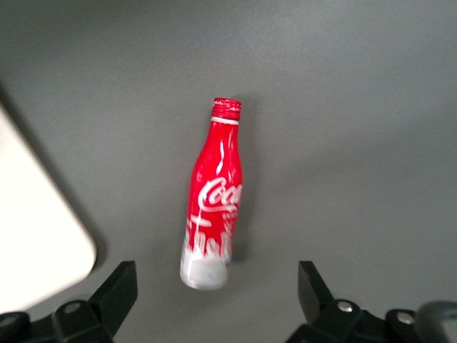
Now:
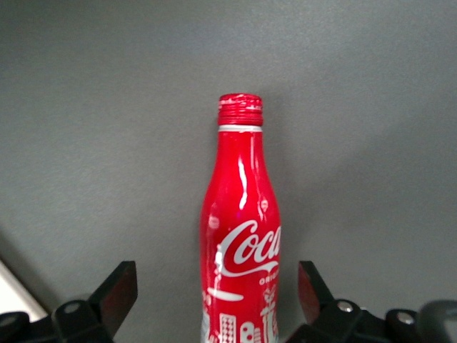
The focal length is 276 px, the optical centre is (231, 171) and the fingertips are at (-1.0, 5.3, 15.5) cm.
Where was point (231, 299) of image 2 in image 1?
[204, 225]
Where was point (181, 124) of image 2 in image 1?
[187, 110]
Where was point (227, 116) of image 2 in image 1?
[217, 111]
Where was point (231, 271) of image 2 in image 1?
[206, 207]
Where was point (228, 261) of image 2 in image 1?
[205, 201]
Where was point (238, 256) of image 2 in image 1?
[212, 199]
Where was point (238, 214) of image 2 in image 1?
[215, 174]
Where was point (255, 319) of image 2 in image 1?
[217, 237]
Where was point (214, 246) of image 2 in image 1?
[198, 191]
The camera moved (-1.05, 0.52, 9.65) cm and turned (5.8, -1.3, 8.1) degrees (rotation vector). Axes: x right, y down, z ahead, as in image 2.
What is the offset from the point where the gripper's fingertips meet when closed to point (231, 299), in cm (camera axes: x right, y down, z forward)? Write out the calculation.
Same point in image 1: (204, 225)
Lens distortion: small
With the camera's turn undone = (204, 225) rotated by (-5.8, 1.3, -8.1) degrees = (220, 257)
Disparity in y = 257 - 299 = -42 px
Pixels from centre = 257 - 171 = 86 px
Depth = (focal length × move down - pixels from centre × move ahead) / disparity = (276 × 0.52 - 86 × 9.65) / (-42) = (143.52 - 829.9) / (-42) = -686.38 / (-42) = 16.3 cm
Right of the camera = (x - centre x) × depth / focal length = (231 - 231) × 16.3 / 276 = 0.0 cm
Down from the camera = (y - centre y) × depth / focal length = (299 - 171) × 16.3 / 276 = 7.6 cm
Offset = (right, down, depth) - fingertips = (0.0, 7.6, 16.3) - (-1.0, 5.3, 15.5) = (1.0, 2.3, 0.8) cm
If I closed now, would that point be between the fingertips? no
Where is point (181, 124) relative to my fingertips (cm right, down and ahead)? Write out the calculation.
Same point in image 1: (187, 110)
Lens distortion: small
With the camera's turn undone = (187, 110) rotated by (-5.8, 1.3, -8.1) degrees = (188, 145)
Disparity in y = 145 - 124 = 21 px
Pixels from centre = 145 - 171 = -26 px
Depth = (focal length × move down - pixels from centre × move ahead) / disparity = (276 × 0.52 - (-26) × 9.65) / 21 = (143.52 - (-250.9)) / 21 = 394.42 / 21 = 18.8 cm
Right of the camera = (x - centre x) × depth / focal length = (181 - 231) × 18.8 / 276 = -3.4 cm
Down from the camera = (y - centre y) × depth / focal length = (124 - 171) × 18.8 / 276 = -3.2 cm
Offset = (right, down, depth) - fingertips = (-3.4, -3.2, 18.8) - (-1.0, 5.3, 15.5) = (-2.4, -8.5, 3.3) cm
If I closed now, would that point be between the fingertips? no
